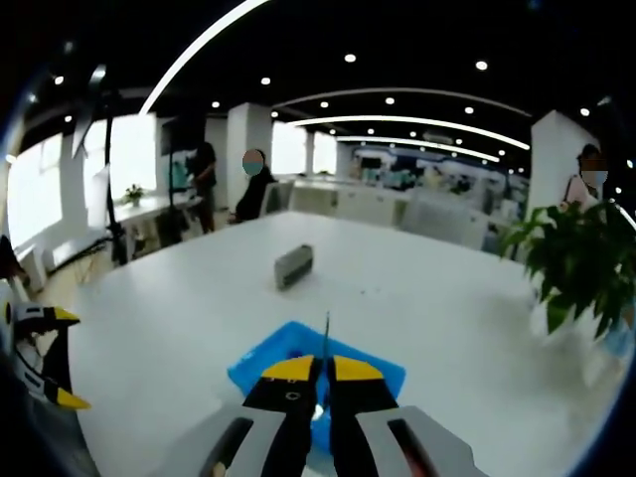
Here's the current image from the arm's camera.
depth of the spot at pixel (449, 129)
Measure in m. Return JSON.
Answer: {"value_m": 3.97}
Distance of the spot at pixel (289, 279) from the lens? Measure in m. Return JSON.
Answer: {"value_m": 0.45}
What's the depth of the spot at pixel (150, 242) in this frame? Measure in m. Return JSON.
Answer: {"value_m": 2.10}
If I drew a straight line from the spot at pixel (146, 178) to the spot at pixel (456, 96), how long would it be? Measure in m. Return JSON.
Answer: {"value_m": 5.93}
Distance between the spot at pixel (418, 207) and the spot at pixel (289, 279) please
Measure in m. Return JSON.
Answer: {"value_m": 1.30}
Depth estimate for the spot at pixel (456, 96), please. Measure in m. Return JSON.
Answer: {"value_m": 2.27}
